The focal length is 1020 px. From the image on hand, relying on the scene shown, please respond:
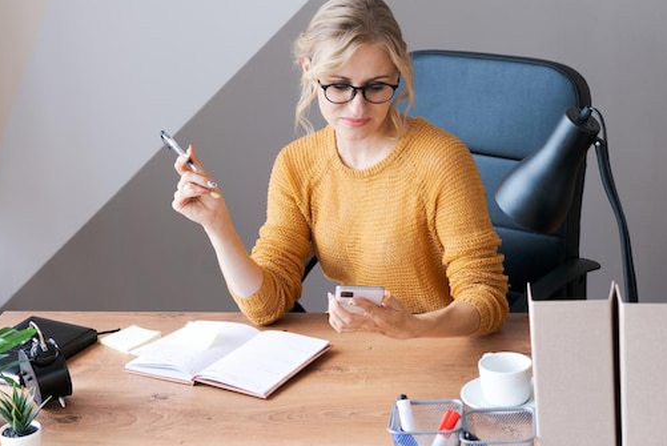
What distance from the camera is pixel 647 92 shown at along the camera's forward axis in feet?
10.0

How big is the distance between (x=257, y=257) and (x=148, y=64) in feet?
4.25

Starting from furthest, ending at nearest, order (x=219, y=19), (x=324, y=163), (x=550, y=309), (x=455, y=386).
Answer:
(x=219, y=19), (x=324, y=163), (x=455, y=386), (x=550, y=309)

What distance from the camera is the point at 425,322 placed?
1.74 meters

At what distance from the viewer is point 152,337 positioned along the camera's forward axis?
189 centimetres

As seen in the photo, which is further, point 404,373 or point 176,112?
point 176,112

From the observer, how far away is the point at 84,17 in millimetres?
3138

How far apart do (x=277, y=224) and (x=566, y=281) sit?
2.01ft

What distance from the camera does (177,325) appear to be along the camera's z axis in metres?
1.97

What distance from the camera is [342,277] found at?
215cm

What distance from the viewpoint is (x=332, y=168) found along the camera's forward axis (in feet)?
6.86

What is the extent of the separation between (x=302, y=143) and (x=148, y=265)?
134 centimetres

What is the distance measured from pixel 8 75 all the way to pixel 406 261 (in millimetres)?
1697

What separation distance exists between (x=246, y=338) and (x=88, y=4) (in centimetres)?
165

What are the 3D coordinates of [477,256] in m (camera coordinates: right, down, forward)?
(0.27, 0.06, 1.93)

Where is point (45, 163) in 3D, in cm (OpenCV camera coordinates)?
(-91, -19, 322)

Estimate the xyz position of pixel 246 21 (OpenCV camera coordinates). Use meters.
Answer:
(-0.26, -0.61, 3.11)

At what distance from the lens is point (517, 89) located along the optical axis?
2225 mm

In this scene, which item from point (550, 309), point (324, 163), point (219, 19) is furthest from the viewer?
point (219, 19)

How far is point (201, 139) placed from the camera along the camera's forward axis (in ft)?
10.5

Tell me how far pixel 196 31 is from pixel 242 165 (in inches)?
17.3

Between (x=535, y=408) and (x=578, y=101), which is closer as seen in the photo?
(x=535, y=408)

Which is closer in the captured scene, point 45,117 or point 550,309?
point 550,309
